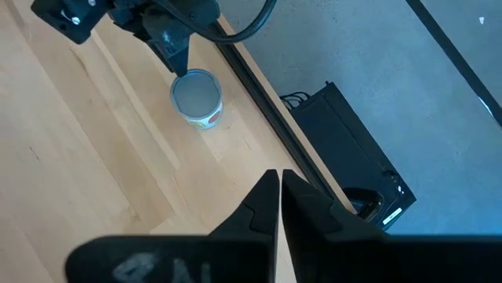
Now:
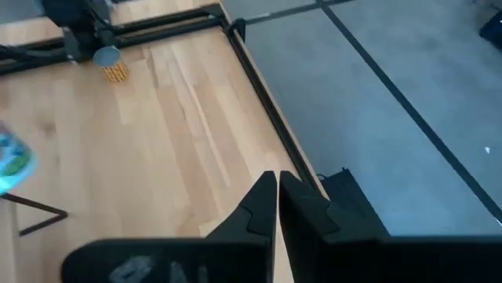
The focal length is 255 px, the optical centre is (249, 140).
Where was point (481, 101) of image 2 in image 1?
out of view
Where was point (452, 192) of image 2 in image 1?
[440, 78]
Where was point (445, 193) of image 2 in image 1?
[433, 81]
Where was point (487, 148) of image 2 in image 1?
[481, 18]
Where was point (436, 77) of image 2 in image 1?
out of view
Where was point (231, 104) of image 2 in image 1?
hidden
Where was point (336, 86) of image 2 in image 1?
out of view
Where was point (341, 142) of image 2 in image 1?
[320, 40]
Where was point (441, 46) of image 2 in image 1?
out of view
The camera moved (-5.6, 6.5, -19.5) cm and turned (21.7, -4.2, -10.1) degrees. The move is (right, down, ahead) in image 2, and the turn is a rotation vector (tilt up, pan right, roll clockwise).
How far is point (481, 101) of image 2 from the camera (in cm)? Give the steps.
Same point in image 1: out of view, so can't triangulate
Depth ≈ 185.0 cm
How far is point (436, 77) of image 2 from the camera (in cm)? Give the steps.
Same point in image 1: out of view, so can't triangulate
Depth ≈ 192.3 cm
